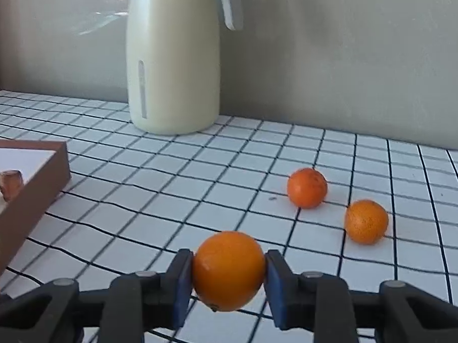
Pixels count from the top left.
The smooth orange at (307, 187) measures 3.9 centimeters across.
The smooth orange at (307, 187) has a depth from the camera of 35.2 centimeters.
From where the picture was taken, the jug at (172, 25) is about 45.8 centimeters away.
